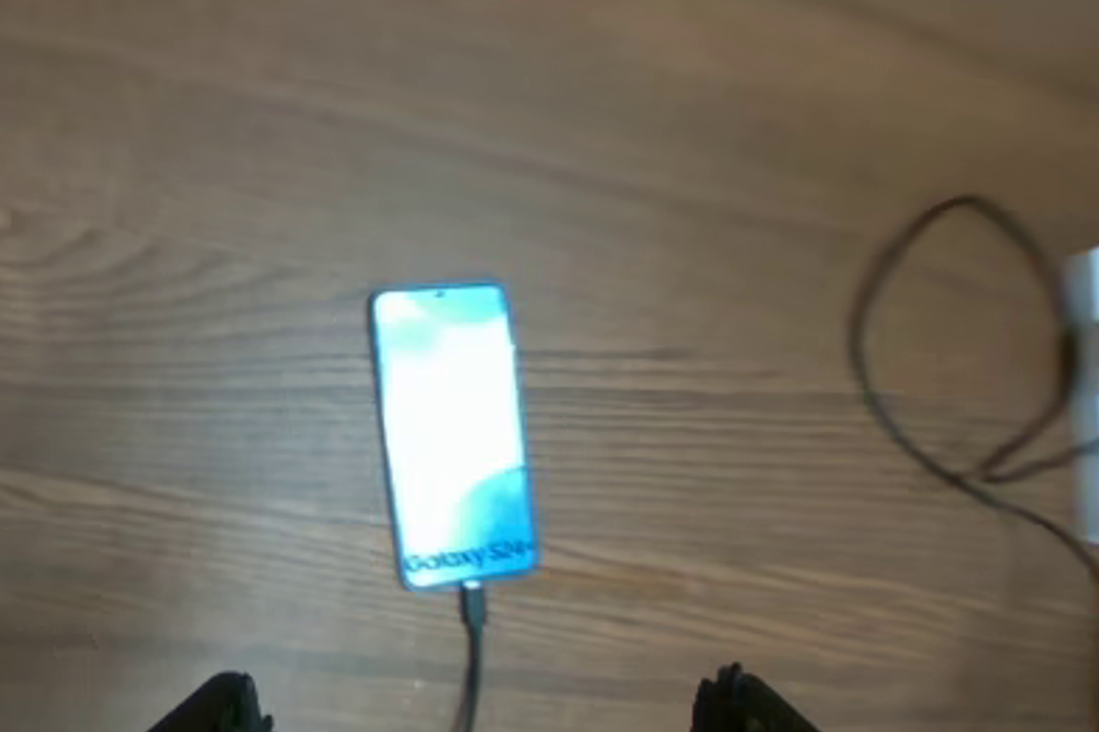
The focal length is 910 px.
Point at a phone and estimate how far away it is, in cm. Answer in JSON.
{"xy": [444, 340], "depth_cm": 48.3}
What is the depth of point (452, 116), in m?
0.507
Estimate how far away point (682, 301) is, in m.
0.541
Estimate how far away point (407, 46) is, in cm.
50.3
